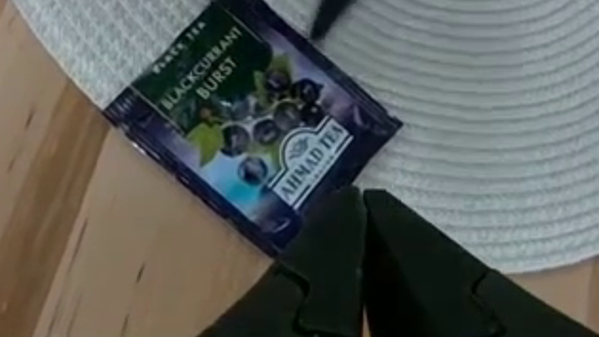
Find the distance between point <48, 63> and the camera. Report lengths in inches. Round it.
Roughly 8 inches.

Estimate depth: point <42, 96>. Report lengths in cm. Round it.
That's 19 centimetres.

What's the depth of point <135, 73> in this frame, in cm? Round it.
I'd estimate 20 centimetres.

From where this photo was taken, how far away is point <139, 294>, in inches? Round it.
Roughly 8 inches.

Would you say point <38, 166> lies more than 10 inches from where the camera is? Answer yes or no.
No

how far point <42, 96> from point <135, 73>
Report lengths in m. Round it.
Around 0.03 metres.

